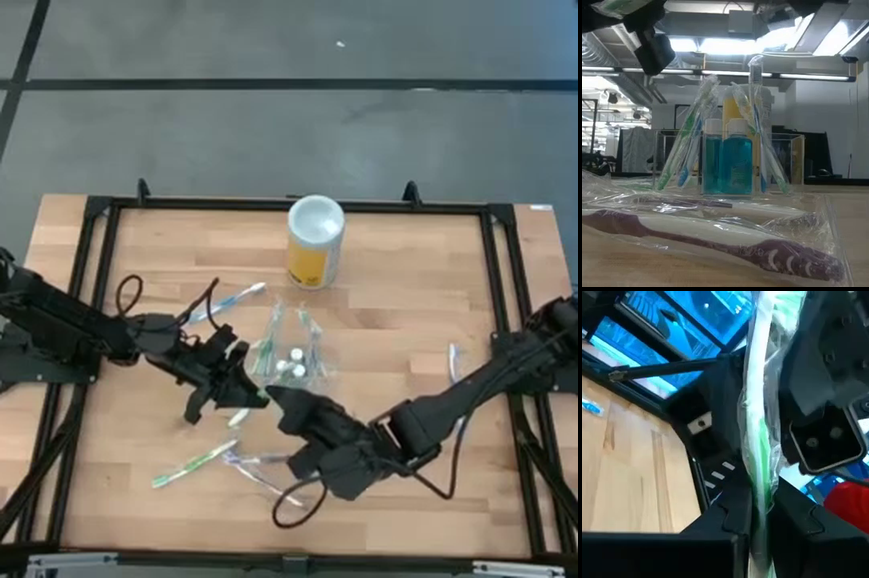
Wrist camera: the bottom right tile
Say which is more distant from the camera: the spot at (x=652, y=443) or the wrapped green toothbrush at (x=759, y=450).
spot at (x=652, y=443)
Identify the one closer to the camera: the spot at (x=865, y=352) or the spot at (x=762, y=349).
spot at (x=762, y=349)
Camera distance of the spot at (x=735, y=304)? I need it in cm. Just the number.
332.6
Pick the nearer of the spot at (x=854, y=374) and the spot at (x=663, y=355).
spot at (x=854, y=374)
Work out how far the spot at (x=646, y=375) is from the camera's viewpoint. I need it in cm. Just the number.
56.1
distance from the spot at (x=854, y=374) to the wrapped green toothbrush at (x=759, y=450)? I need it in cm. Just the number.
9.3
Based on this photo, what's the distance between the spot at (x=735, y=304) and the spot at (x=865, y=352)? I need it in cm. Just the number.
357.7
